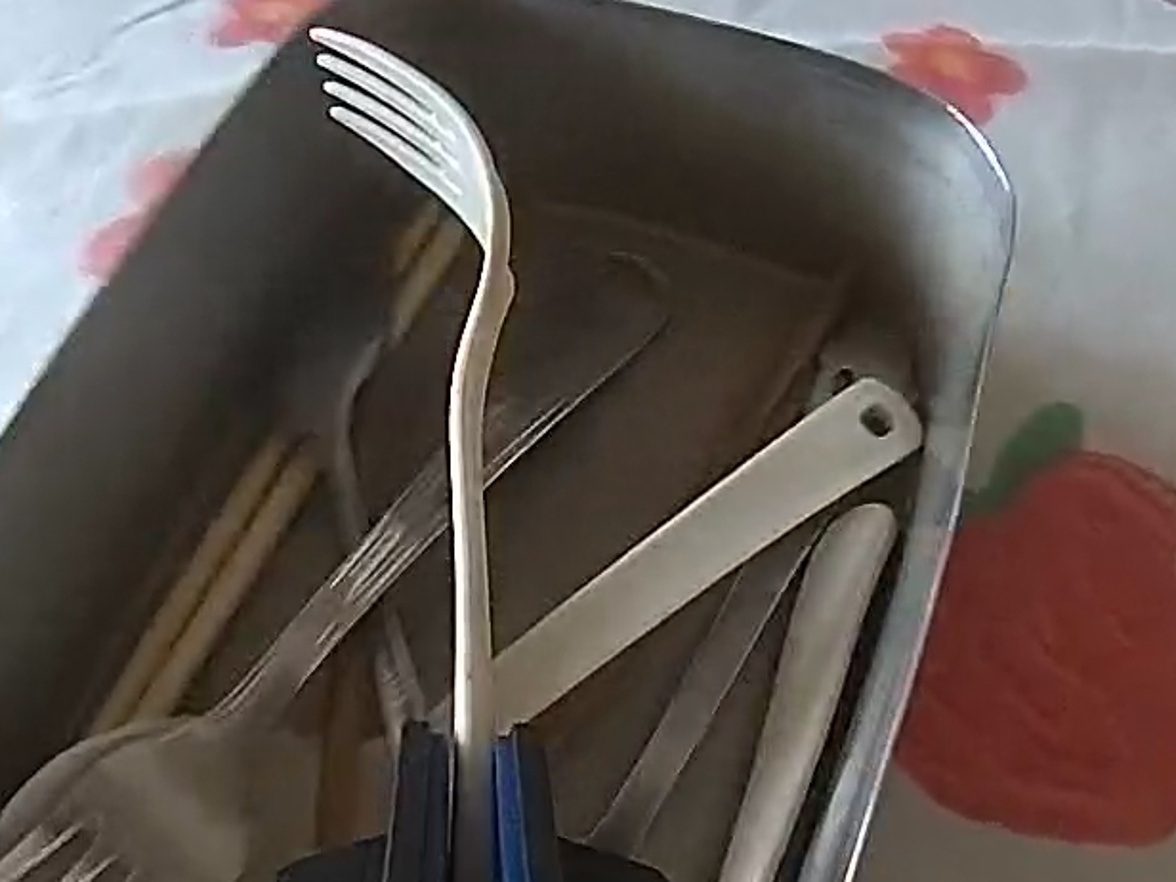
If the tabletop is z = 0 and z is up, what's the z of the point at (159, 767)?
It's 2.1 cm up.

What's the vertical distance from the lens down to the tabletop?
The camera is at 17.7 cm.

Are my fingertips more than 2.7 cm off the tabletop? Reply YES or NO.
YES

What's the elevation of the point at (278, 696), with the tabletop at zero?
Its height is 1.6 cm.

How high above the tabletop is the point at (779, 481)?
Its height is 2.3 cm.

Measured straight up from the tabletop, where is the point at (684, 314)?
It's 0.0 cm up.

